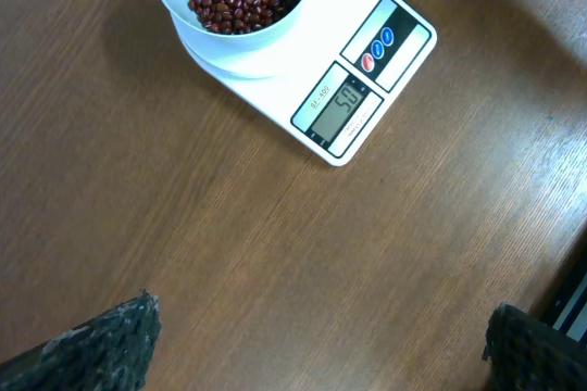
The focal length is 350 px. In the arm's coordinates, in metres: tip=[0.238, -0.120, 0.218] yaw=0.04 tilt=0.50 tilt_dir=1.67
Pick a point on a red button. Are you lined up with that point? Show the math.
Red button: at (367, 60)
Where the gripper would land: (336, 244)
Error right in the image: about 0.028 m
Error up in the image: about 0.163 m
Image right, in the arm's axes = (cos(yaw), sin(yaw)) = (cos(0.04), sin(0.04)) = (0.999, 0.040)
Image up, in the arm's axes = (-sin(yaw), cos(yaw)) = (-0.040, 0.999)
Move = error right * image right + error up * image up = 0.028 * (0.999, 0.040) + 0.163 * (-0.040, 0.999) = (0.021, 0.164) m
Goal = tip + move = (0.238, -0.120) + (0.021, 0.164) = (0.259, 0.044) m
Length of the move = sqrt(0.021^2 + 0.164^2) = 0.165 m
Lined up (within 0.02 m)? 0.165 >= 0.02, so no
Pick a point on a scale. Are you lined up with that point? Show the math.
Scale: at (322, 79)
Where the gripper would land: (336, 244)
Error right in the image: about -0.012 m
Error up in the image: about 0.145 m
Image right, in the arm's axes = (cos(yaw), sin(yaw)) = (cos(0.04), sin(0.04)) = (0.999, 0.040)
Image up, in the arm's axes = (-sin(yaw), cos(yaw)) = (-0.040, 0.999)
Move = error right * image right + error up * image up = -0.012 * (0.999, 0.040) + 0.145 * (-0.040, 0.999) = (-0.018, 0.144) m
Goal = tip + move = (0.238, -0.120) + (-0.018, 0.144) = (0.220, 0.024) m
Length of the move = sqrt((-0.018)^2 + 0.144^2) = 0.145 m
Lined up (within 0.02 m)? 0.145 >= 0.02, so no
